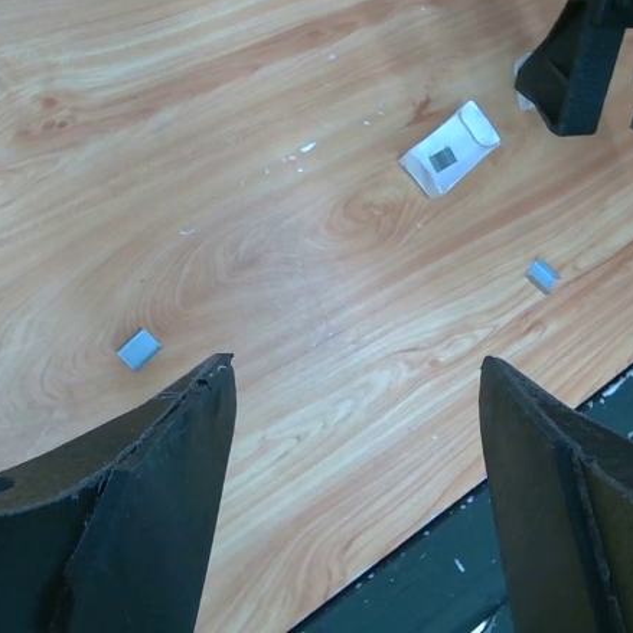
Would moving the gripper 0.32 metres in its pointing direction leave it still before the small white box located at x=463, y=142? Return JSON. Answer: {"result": false}
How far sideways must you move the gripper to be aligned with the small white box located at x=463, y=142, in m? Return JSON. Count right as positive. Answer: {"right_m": 0.059}
